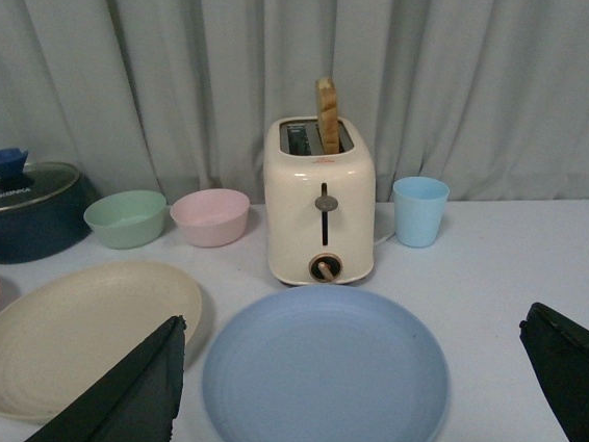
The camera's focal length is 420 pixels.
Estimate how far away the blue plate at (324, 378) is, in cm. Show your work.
Actual span ≈ 22.4 cm
Edge pixels: (202, 378), (447, 378)
Span in pixels = 447 - 202 = 245 px
Distance = focal length * actual span / span in pixels = 420 * 22.4 / 245 = 38.4 cm
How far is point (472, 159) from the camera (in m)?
0.66
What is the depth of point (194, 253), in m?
0.60
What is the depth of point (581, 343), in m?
0.08
